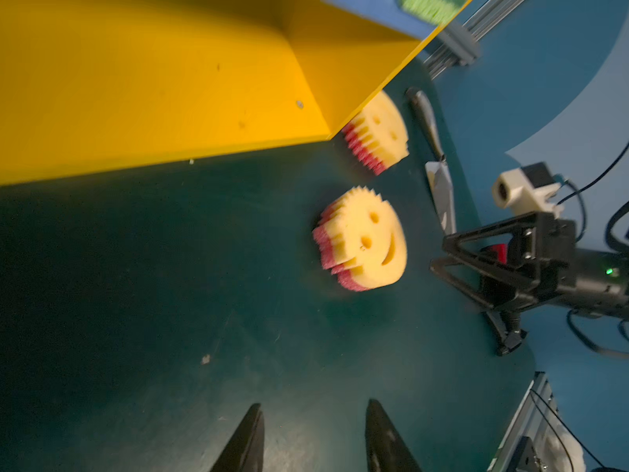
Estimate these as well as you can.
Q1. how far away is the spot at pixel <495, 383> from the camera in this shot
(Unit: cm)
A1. Approximately 42 cm.

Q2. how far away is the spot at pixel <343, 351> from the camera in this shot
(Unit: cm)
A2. Approximately 25 cm.

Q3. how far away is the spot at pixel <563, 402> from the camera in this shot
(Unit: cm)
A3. Approximately 55 cm.

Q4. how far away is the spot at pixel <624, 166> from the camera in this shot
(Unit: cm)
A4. Approximately 48 cm.

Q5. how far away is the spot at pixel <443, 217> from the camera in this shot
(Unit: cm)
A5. Approximately 46 cm.

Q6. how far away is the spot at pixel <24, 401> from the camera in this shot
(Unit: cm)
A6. Approximately 12 cm.

